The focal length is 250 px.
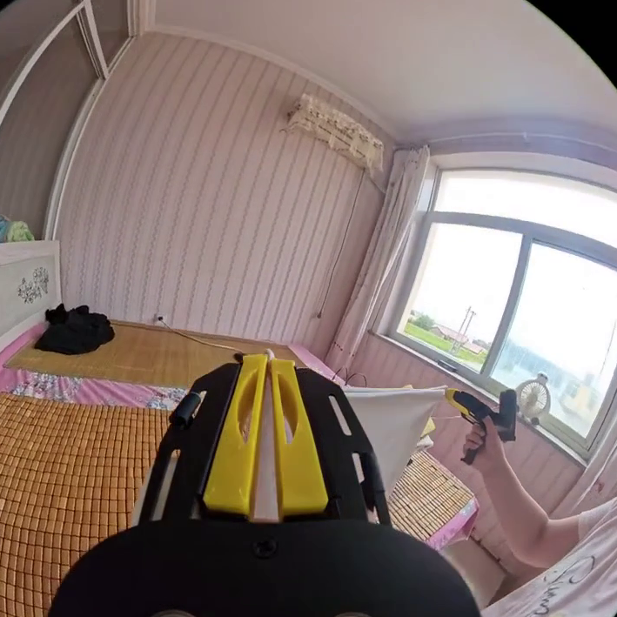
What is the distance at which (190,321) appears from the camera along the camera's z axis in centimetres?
197.9

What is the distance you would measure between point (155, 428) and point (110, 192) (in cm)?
173.1

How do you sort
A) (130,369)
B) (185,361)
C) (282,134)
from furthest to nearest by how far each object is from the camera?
(282,134) → (185,361) → (130,369)

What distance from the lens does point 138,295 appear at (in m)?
1.68

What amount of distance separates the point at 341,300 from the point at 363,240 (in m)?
0.73

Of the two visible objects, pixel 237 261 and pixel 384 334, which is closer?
pixel 237 261

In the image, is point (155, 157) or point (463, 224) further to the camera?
point (463, 224)

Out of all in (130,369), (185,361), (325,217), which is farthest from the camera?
(325,217)

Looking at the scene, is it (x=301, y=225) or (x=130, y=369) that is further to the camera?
(x=301, y=225)

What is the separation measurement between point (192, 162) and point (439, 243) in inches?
101.14

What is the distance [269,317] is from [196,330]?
72.4 cm

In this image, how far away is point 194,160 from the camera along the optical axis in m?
1.62

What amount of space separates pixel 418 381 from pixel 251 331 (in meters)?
1.71

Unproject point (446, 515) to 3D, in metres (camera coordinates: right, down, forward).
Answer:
(0.673, 0.870, 0.743)

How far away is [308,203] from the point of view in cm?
225.9

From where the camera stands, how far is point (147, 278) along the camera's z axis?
5.522 feet

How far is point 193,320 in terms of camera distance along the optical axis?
2.00 meters

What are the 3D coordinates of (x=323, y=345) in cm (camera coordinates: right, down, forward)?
(18.0, 43.1, 291.1)

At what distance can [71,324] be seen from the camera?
1.05 metres

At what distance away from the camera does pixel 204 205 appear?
1.78 meters

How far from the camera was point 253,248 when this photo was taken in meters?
2.12

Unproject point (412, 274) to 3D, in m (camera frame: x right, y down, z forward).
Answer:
(1.213, -0.421, 2.754)

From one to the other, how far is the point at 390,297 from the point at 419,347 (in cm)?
63.0
